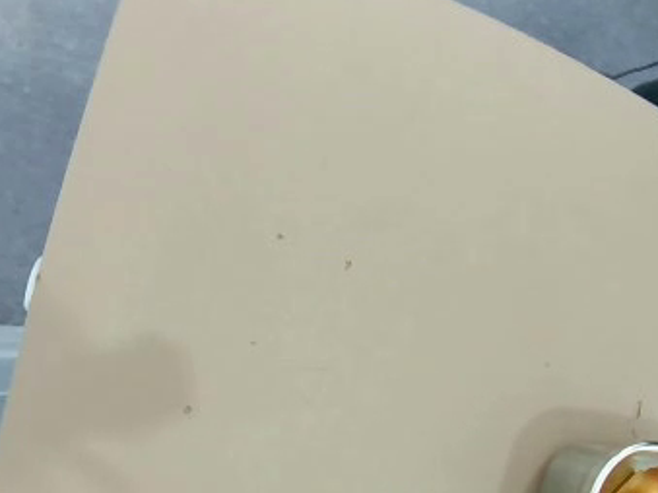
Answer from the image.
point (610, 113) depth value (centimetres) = 36.2
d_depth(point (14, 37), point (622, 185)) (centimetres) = 71.8
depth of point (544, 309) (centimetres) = 34.3
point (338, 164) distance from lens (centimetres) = 31.4
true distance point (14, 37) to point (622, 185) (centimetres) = 104.1
